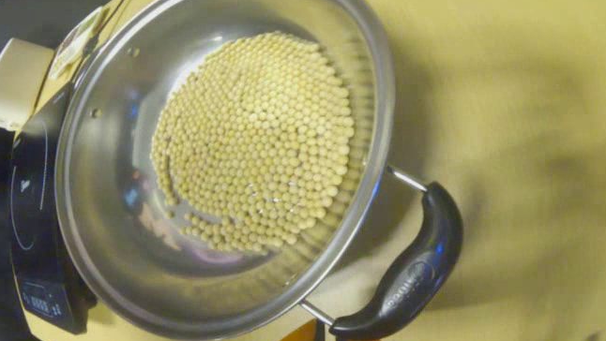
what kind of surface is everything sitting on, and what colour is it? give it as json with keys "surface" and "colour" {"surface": "table", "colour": "yellow"}
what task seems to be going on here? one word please cooking
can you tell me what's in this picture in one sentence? a shiny metal pot with a black handle holds lots of small round pale beads or beans, with a black cooktop beside or under it on a yellowish table.
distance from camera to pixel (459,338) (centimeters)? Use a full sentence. Along the camera's viewing axis, pixel (459,338) is 14.2 cm out.
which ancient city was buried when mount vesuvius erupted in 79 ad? pompeii was buried by the eruption, along with nearby towns like herculaneum.
